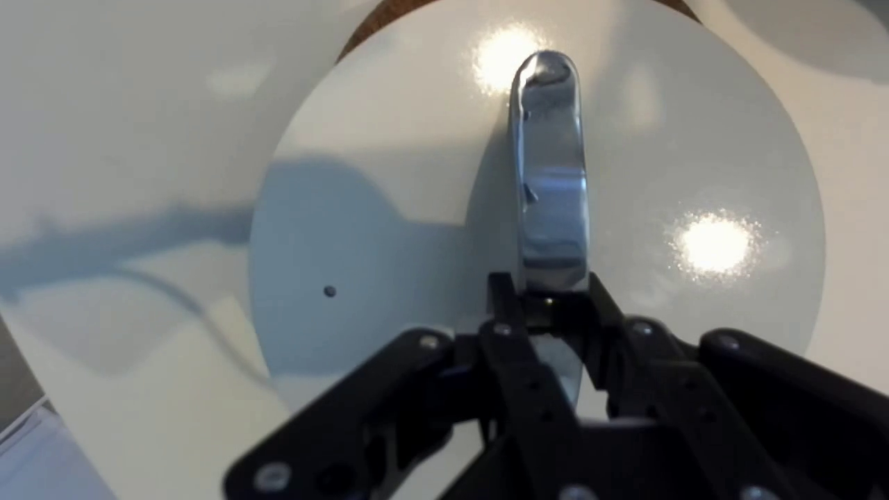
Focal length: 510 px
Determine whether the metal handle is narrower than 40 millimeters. yes
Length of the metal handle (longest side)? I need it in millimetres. approx. 75 millimeters
